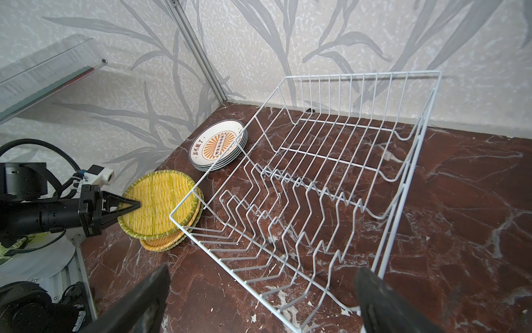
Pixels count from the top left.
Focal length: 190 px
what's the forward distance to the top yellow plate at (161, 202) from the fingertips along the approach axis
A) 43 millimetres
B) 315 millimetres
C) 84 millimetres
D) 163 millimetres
B) 315 millimetres
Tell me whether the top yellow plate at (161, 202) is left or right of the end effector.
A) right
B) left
B) left
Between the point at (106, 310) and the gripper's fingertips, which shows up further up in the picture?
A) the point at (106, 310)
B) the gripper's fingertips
B) the gripper's fingertips
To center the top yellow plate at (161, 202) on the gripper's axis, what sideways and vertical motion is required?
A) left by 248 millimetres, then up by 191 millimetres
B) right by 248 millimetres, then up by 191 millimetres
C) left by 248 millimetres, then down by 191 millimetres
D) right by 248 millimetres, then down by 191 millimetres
C) left by 248 millimetres, then down by 191 millimetres
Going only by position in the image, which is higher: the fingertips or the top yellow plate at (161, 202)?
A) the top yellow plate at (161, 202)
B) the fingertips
A) the top yellow plate at (161, 202)
